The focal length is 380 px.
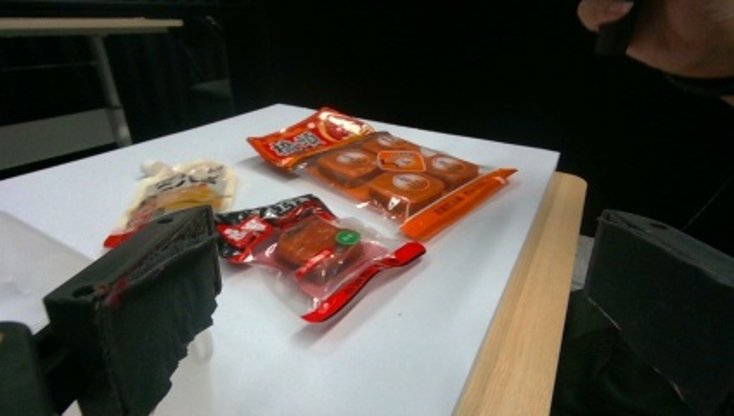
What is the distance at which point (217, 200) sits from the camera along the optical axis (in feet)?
1.144

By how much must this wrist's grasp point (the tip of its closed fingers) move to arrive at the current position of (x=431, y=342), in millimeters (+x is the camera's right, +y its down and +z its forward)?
(28, 71, 107)

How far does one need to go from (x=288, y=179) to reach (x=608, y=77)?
0.905 metres

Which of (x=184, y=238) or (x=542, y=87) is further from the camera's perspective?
(x=542, y=87)

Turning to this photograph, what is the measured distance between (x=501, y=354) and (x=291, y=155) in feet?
1.012

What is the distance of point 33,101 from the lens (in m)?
1.585

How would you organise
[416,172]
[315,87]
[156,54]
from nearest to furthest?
[416,172] → [315,87] → [156,54]

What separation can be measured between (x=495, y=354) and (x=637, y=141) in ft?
3.250

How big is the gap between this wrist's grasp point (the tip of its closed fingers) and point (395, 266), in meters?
0.155

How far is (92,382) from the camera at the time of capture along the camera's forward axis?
0.187ft

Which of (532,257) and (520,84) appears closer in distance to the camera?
(532,257)

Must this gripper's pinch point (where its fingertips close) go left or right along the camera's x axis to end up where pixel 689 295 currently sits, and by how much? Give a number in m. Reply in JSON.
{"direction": "right", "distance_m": 0.048}

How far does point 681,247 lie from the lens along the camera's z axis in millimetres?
72

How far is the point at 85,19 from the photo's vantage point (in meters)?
1.030

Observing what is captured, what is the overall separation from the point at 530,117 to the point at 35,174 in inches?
41.86

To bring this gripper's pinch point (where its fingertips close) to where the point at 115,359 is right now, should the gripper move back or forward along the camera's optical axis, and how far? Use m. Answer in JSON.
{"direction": "back", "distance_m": 0.056}

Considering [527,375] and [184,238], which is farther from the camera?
[527,375]

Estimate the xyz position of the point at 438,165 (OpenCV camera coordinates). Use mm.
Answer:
(78, -47, 409)

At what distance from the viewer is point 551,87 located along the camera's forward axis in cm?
99.4

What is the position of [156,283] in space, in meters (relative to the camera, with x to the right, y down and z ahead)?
(-0.038, 0.013, 0.068)

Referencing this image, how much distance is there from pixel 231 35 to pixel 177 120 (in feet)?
3.746

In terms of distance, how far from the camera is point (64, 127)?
1.509 metres

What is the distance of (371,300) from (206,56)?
256.2 cm

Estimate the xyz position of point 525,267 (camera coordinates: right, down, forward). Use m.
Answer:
(0.134, 0.050, 0.319)

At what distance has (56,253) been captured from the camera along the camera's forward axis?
8.34 inches

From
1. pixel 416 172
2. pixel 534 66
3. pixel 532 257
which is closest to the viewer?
pixel 532 257

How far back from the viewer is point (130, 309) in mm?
61
